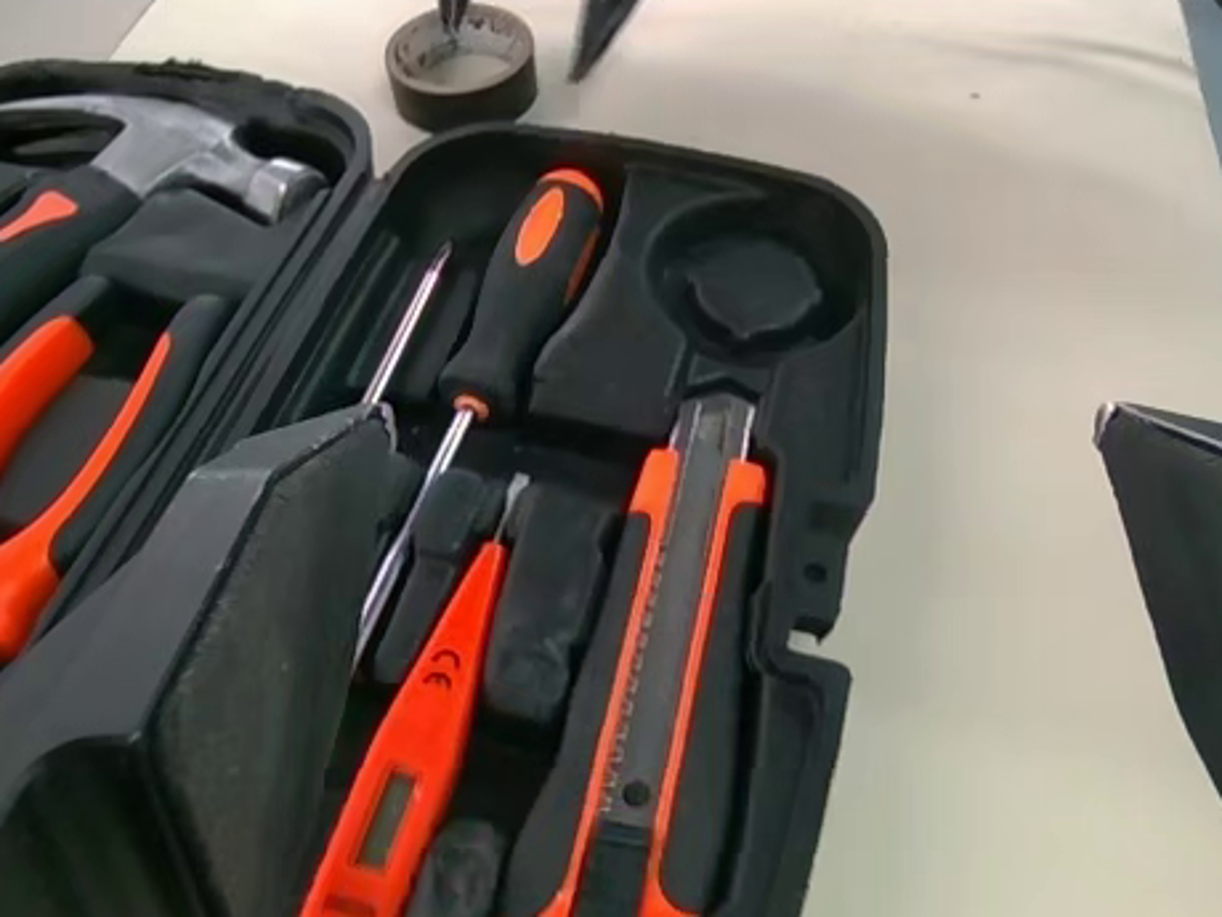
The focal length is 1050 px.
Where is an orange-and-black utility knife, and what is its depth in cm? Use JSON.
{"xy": [614, 870], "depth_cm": 18.7}
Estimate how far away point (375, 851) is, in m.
0.190
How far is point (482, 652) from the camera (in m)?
0.216
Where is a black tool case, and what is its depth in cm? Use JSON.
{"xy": [88, 835], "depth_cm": 5.8}
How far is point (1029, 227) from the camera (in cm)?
31.5
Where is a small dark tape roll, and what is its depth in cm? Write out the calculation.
Position in the image: (471, 78)
Endpoints: (388, 79), (532, 54)
Span in pixels = √((532 - 388)² + (79 - 54)²) = 146 px
Actual span ≈ 4.8 cm
Distance = focal length · actual span / span in pixels = 1050 · 4.8 / 146 = 34.5 cm
